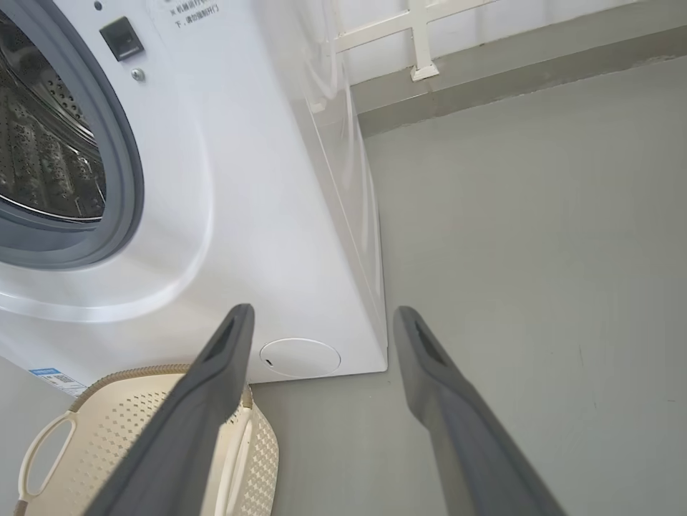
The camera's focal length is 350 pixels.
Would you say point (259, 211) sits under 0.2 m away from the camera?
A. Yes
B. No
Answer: B
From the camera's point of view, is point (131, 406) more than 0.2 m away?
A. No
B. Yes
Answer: B
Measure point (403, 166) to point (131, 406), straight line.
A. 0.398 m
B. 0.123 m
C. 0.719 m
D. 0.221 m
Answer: C
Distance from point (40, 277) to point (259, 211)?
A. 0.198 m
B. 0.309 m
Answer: B
